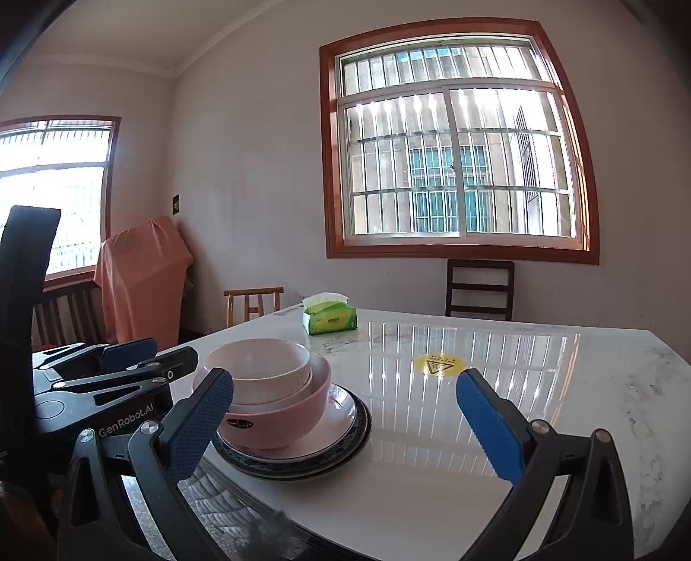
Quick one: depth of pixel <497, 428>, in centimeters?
about 7.1 cm
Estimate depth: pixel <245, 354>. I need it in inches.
about 11.2 in
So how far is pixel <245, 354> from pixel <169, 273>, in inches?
about 84.3 in
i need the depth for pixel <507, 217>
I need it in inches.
about 48.7 in
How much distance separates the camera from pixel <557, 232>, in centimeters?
about 110.8 cm
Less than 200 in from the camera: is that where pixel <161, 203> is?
yes
